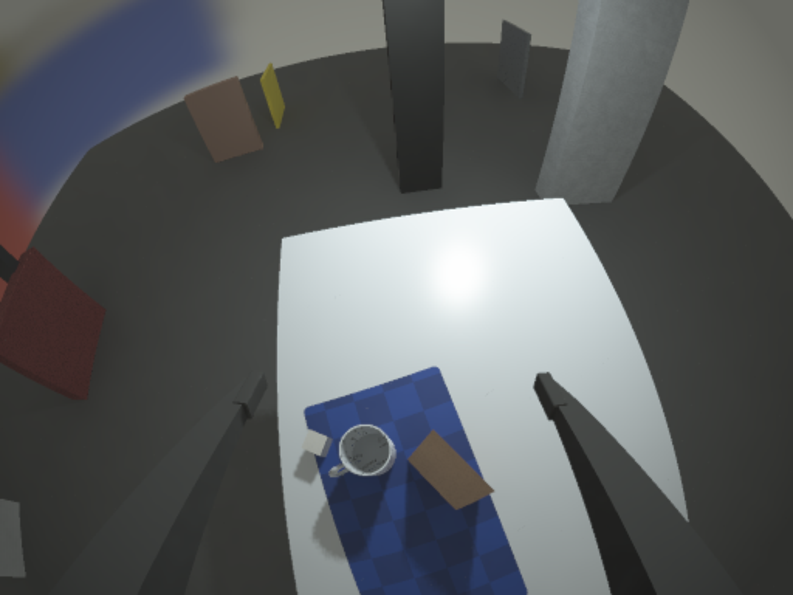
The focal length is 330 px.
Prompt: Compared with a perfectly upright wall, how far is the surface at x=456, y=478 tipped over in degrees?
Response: 23

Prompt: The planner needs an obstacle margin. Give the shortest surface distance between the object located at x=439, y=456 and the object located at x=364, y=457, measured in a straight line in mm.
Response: 19

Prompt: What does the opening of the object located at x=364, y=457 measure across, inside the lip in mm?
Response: 67

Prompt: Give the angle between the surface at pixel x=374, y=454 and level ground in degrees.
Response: 0

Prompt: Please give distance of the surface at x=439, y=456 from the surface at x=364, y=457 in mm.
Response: 135

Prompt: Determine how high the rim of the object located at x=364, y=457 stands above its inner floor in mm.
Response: 82

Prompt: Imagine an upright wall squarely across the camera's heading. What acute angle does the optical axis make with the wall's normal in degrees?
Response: 59

